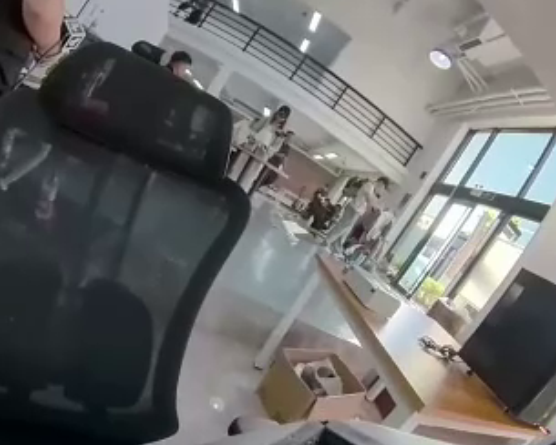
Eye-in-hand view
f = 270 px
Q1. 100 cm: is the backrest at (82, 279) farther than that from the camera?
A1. No.

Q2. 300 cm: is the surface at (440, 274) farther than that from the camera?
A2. Yes.

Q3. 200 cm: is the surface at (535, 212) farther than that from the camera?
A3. Yes.

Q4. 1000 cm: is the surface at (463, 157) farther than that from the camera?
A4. No.

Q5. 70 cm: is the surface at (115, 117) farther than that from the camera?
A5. No.

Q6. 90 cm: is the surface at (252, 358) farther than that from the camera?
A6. Yes.

